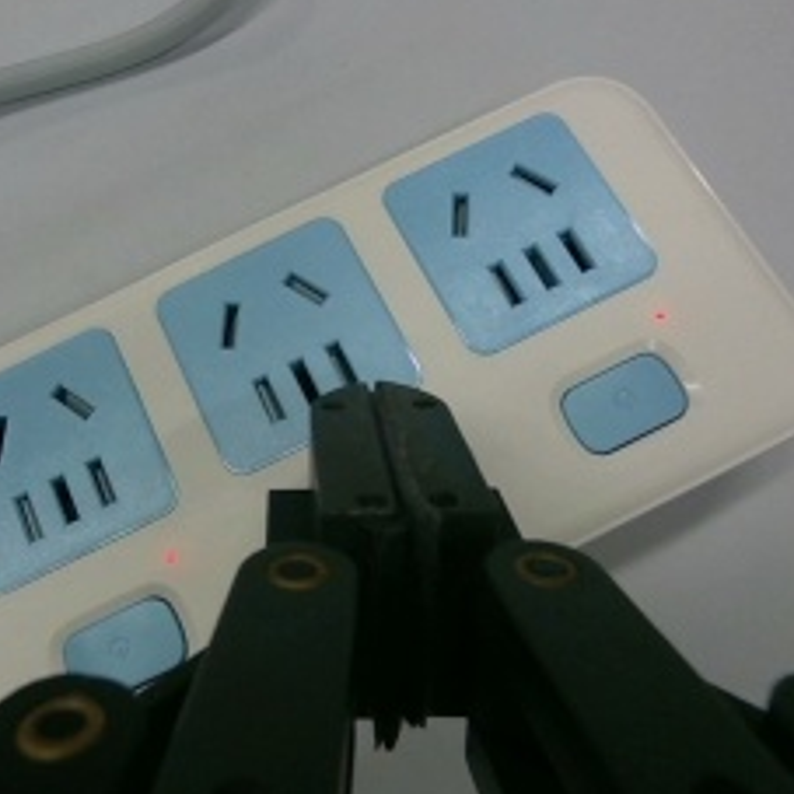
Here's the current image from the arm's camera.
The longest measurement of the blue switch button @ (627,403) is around 1.8 centimeters.
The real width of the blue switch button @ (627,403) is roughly 1.1 centimeters.
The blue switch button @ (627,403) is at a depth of 11.6 centimeters.
